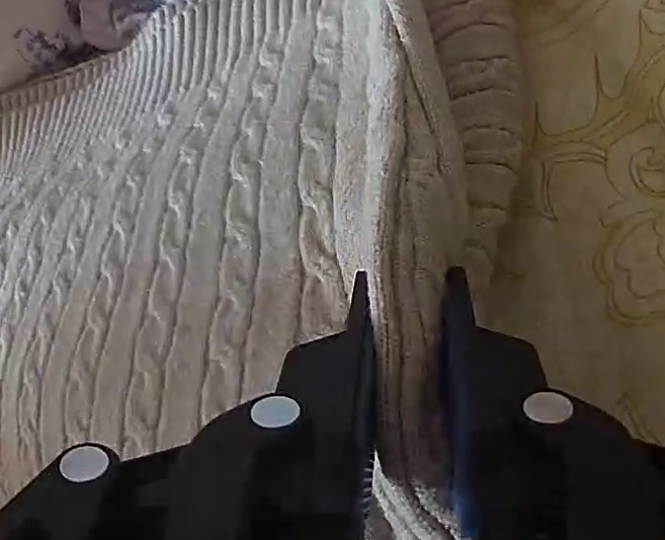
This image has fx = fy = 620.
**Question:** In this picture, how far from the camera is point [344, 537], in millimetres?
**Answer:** I'd say 74 mm.

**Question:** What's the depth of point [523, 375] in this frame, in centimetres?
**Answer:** It's 9.1 cm away.

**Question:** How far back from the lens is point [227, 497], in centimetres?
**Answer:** It's about 7.2 cm away.

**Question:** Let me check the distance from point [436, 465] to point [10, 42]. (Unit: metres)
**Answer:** The distance is about 0.300 m.

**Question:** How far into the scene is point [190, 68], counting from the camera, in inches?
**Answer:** Roughly 9.3 in from the viewpoint.

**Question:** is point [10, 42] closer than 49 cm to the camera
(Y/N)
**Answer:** Y

